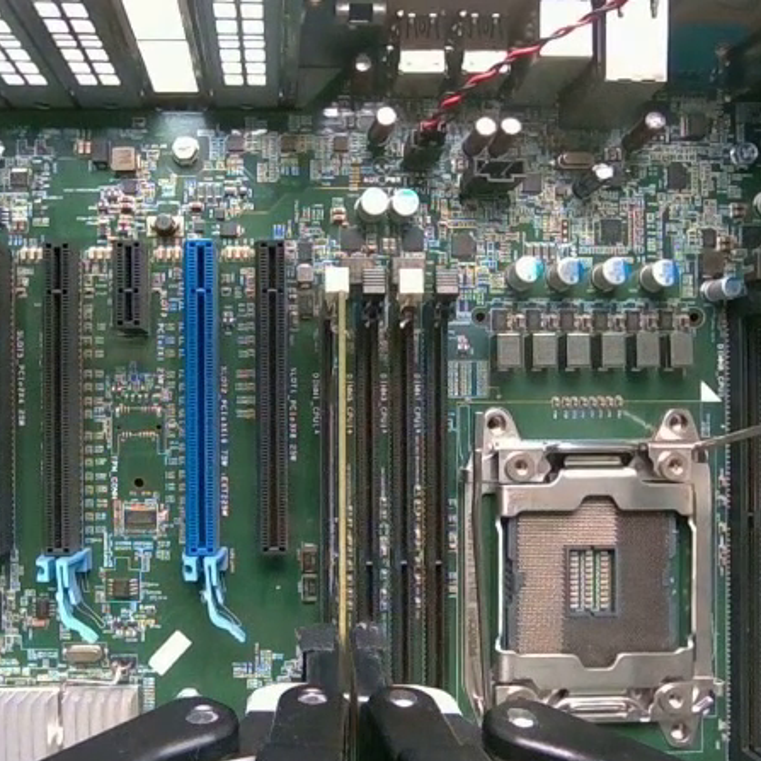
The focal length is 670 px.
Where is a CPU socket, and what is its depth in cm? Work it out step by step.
Position in the image: (588, 554)
Edge pixels: (463, 577), (712, 577)
Span in the image = 712 - 463 = 249 px
Real span ~ 7.7 cm
Depth = focal length * real span / span in the image = 670 * 7.7 / 249 = 20.7 cm
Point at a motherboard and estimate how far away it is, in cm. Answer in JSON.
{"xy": [281, 373], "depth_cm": 19.8}
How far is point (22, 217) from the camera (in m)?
0.201
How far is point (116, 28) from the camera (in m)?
0.162
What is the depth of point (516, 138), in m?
0.204
